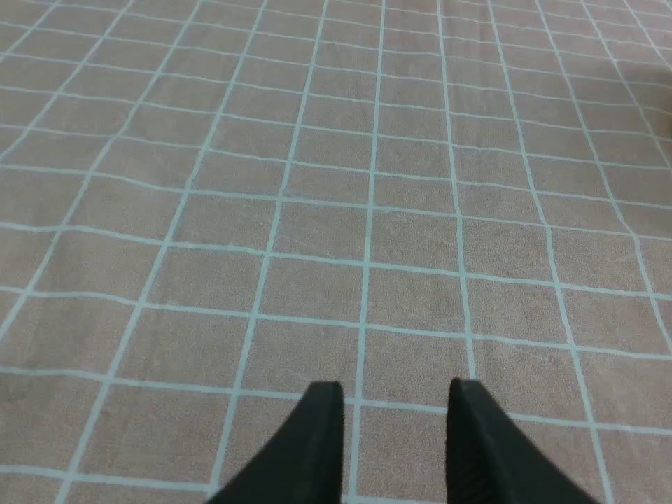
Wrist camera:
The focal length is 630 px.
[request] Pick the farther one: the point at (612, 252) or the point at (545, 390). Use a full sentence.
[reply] Of the point at (612, 252) and the point at (545, 390), the more distant from the viewpoint is the point at (612, 252).
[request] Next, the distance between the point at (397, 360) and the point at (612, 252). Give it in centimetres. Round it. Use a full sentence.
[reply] A string stretched from the point at (397, 360) to the point at (612, 252) would measure 15 cm.
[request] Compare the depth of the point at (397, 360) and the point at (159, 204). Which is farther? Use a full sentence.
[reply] Of the point at (397, 360) and the point at (159, 204), the one with the larger depth is the point at (159, 204).
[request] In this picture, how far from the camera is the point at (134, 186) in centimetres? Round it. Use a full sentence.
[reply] The point at (134, 186) appears at a camera distance of 34 cm.
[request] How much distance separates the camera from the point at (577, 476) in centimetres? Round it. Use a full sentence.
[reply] Along the camera's viewing axis, the point at (577, 476) is 24 cm out.
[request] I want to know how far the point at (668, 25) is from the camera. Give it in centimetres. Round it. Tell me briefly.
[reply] The point at (668, 25) is at a depth of 60 cm.
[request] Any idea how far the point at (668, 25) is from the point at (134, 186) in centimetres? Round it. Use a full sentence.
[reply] Going straight from the point at (668, 25) to the point at (134, 186) covers 53 cm.
